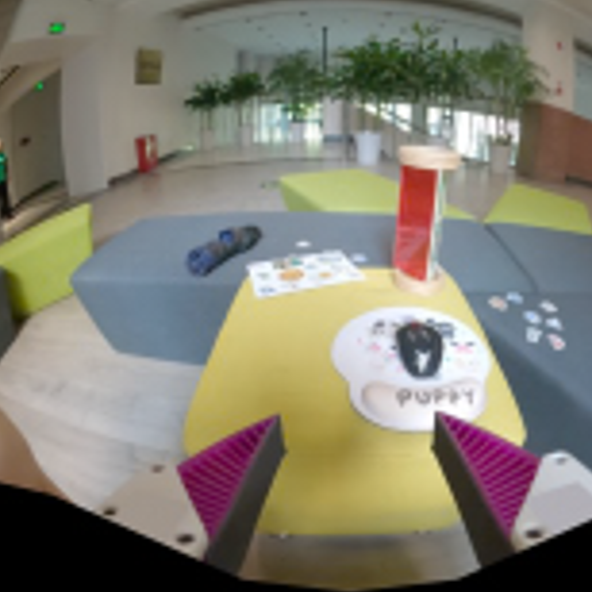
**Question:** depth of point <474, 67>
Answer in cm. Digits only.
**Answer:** 296.2

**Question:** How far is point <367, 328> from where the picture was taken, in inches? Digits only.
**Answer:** 19.7

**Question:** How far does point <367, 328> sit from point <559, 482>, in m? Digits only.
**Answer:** 0.434

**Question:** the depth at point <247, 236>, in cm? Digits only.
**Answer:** 88.4

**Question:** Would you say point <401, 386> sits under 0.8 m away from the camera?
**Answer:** Yes.

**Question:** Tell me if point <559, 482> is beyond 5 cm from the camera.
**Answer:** Yes.

